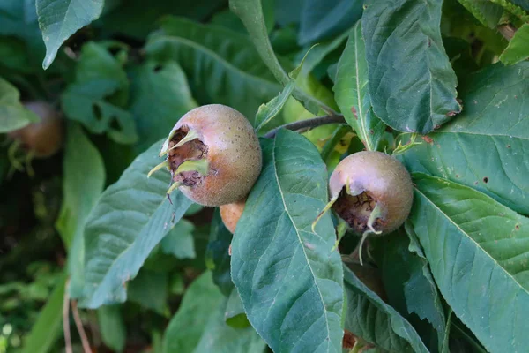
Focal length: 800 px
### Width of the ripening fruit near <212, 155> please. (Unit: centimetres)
around 4.1 centimetres

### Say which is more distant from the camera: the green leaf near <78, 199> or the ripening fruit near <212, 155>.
the green leaf

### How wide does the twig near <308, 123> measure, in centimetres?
around 0.4 centimetres

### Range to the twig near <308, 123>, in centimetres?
around 32.6 centimetres

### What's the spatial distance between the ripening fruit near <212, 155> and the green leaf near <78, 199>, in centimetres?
around 25.0 centimetres

